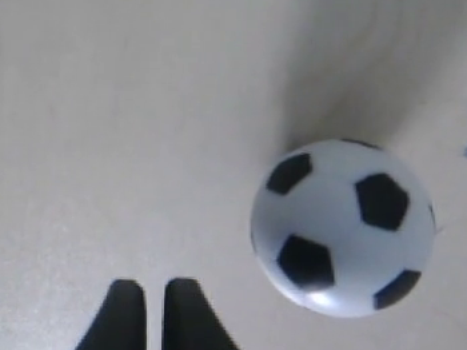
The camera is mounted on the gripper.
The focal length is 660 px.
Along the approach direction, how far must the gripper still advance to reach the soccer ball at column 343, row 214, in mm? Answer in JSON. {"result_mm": 5}
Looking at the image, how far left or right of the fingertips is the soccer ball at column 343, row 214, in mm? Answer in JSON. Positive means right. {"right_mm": 34}
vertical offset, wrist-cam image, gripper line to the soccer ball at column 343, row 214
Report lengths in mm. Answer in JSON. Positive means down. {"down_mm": -20}
